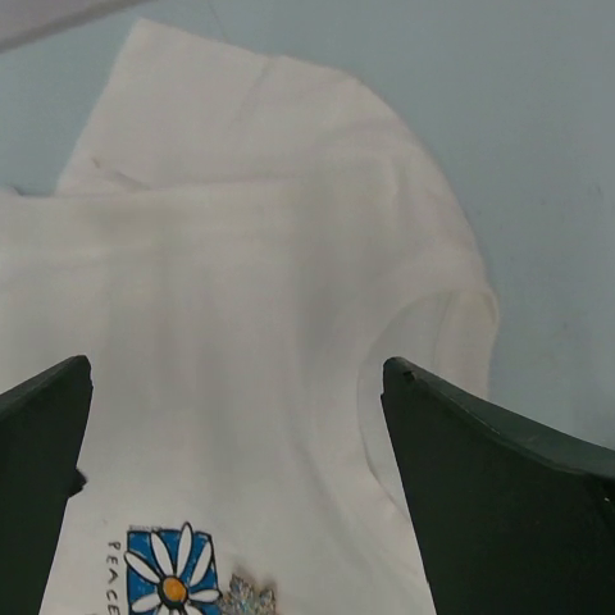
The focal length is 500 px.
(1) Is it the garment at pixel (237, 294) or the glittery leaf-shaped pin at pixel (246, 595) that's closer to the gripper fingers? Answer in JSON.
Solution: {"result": "garment"}
